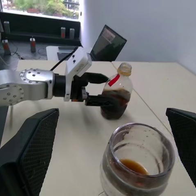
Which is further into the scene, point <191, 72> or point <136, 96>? point <191, 72>
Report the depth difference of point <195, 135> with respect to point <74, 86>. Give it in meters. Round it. -0.27
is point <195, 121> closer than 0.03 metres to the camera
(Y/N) N.
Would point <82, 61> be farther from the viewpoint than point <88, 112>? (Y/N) N.
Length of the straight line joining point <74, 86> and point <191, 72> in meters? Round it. 0.65
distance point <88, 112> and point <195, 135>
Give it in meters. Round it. 0.36
